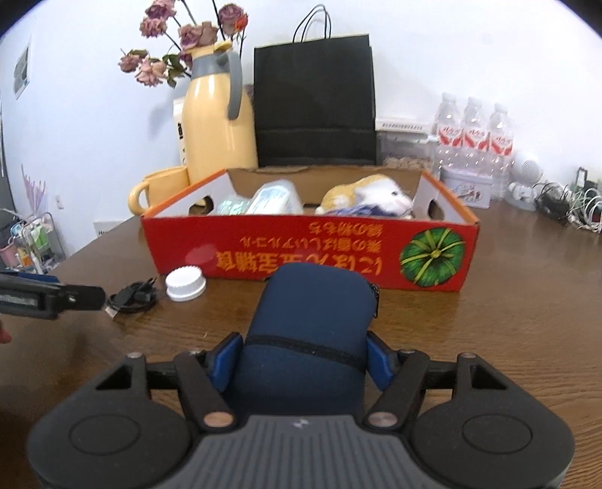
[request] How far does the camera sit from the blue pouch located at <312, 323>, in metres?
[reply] 0.126m
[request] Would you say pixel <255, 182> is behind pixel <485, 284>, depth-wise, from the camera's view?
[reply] Yes
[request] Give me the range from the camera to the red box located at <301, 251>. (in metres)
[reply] 0.244m
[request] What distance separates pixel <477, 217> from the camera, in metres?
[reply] 0.417m
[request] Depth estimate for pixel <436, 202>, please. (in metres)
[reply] 0.318m
